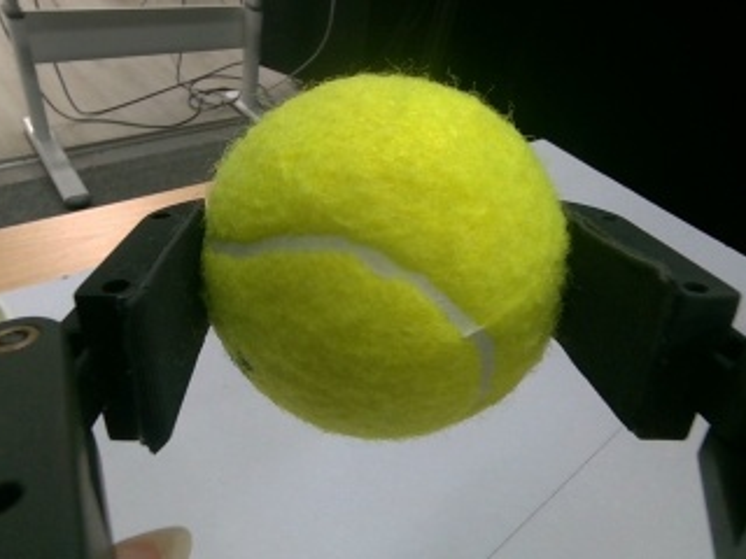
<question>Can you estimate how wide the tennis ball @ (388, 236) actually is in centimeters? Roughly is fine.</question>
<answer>A gripper closing on the tennis ball @ (388, 236) needs an opening of about 7 centimetres.</answer>
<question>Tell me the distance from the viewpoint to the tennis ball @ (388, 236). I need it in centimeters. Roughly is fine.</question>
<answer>The tennis ball @ (388, 236) is at a depth of 8 centimetres.</answer>
